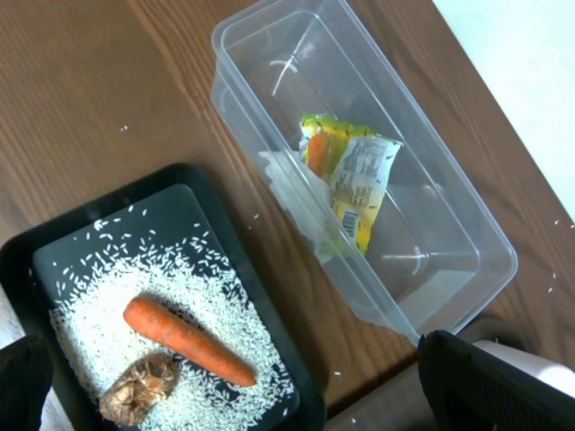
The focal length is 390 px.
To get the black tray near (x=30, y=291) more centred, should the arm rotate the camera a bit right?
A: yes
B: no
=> B: no
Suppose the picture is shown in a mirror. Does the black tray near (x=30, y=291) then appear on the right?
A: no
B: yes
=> B: yes
